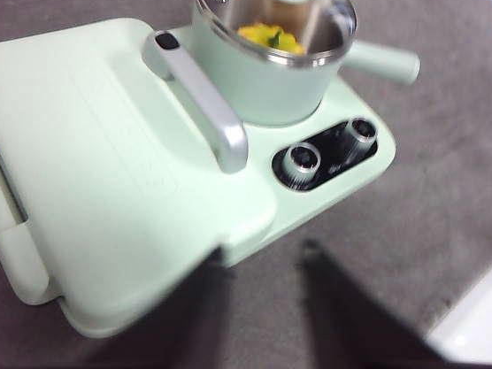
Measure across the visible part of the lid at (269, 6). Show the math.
Actual size ≈ 15.4 cm
Opposite edges: (197, 6), (352, 6)
Apparent size = 352 − 197 = 155 px
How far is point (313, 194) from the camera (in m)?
0.371
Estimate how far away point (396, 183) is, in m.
0.484
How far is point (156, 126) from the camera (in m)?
0.334
